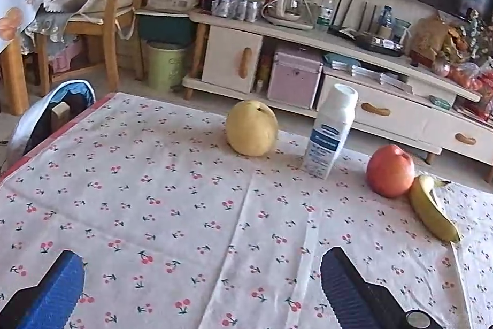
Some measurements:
- Sweeping the red apple at (390, 170) closer to the yellow pear at (251, 126): fingers go on which side of the red apple at (390, 170), left or right, in the camera view?
- right
- Is a leftward move in the image the correct choice for getting from the red apple at (390, 170) to the yellow pear at (251, 126)?
- yes
- Was the camera aimed too far left to have the banana at (433, 209) centred?
- yes
